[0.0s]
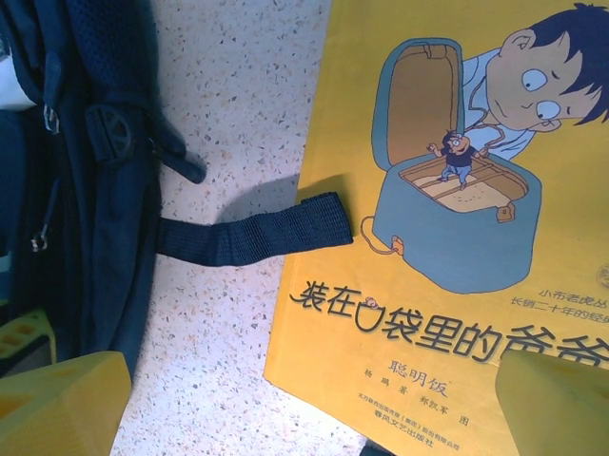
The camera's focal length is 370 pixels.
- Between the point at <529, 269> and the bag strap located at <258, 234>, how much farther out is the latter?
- About 5.9 cm
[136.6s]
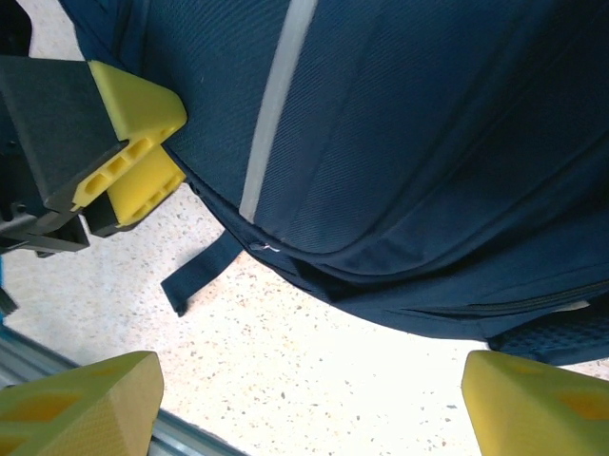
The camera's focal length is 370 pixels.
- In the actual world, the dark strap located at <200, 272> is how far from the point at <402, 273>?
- About 19.0 cm
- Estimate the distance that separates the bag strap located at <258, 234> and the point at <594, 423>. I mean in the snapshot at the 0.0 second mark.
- About 15.6 cm
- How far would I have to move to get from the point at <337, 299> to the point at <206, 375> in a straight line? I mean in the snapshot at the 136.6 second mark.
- About 19.2 cm
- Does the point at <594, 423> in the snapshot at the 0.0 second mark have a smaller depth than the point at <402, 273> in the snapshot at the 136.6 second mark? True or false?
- True
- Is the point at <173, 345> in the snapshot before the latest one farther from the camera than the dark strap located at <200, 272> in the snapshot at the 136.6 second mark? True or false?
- False
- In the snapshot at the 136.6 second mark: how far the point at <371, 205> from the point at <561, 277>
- About 8.0 cm
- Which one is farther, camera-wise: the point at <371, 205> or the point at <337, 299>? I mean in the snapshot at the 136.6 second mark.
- The point at <337, 299>
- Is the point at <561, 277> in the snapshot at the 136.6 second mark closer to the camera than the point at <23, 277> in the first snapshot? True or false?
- True
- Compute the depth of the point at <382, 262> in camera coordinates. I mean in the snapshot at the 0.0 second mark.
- About 16.4 cm
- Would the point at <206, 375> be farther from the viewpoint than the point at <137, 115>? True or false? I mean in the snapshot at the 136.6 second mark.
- True
